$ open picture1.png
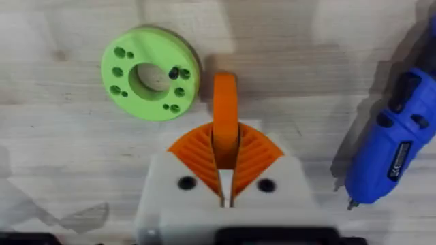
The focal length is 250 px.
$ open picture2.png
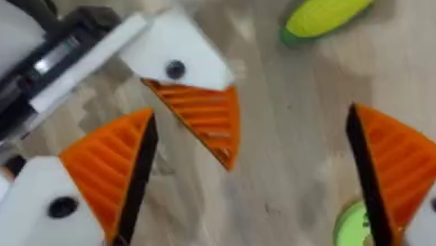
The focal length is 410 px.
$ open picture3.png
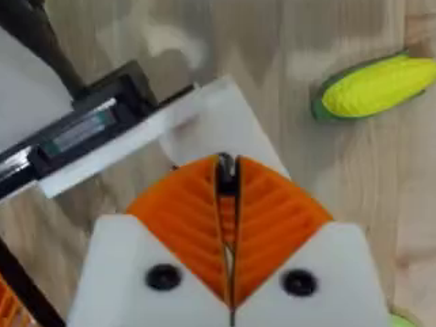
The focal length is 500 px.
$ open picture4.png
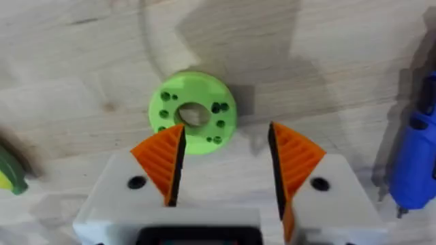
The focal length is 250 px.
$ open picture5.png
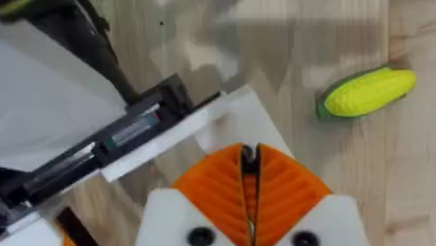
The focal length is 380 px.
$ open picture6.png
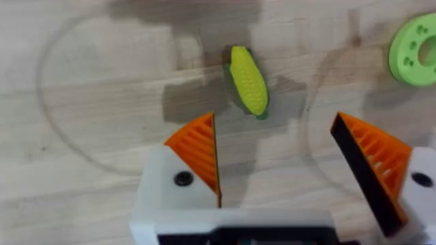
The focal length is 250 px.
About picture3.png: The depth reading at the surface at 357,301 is 5 inches.
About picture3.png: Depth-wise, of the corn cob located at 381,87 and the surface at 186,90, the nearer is the surface at 186,90.
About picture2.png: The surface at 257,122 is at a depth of 16 inches.
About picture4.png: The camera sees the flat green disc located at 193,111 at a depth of 10 inches.
